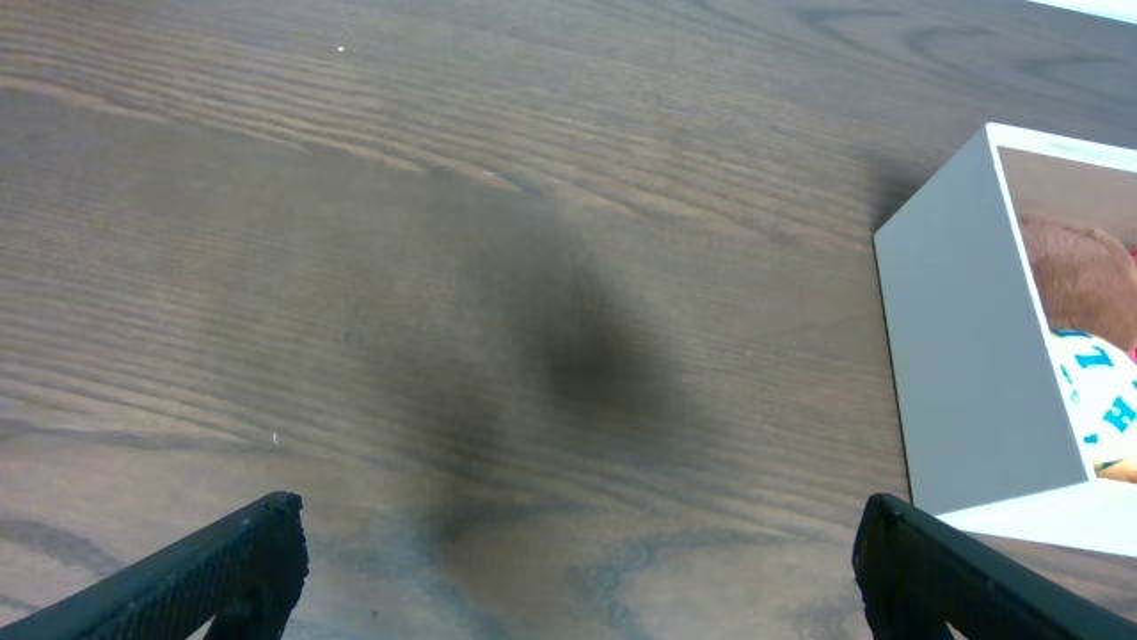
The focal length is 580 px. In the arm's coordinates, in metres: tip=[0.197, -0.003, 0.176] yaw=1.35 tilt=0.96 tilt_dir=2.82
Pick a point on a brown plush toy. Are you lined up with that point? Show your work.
Brown plush toy: at (1084, 267)
Going straight down, the gripper lands at: (511, 590)
Error right in the image ≈ 0.266 m
Error up in the image ≈ 0.141 m
Image right, in the arm's axes = (cos(yaw), sin(yaw)) = (cos(1.35), sin(1.35)) = (0.219, 0.976)
Image up, in the arm's axes = (-sin(yaw), cos(yaw)) = (-0.976, 0.219)
Move = error right · image right + error up · image up = 0.266 · (0.219, 0.976) + 0.141 · (-0.976, 0.219) = (-0.079, 0.290) m
New position = tip + move = (0.197, -0.003) + (-0.079, 0.290) = (0.118, 0.287) m
Distance to move = √((-0.079)² + 0.290²) = 0.301 m
Lined up (within 0.02 m)? 0.301 ≥ 0.02, so no
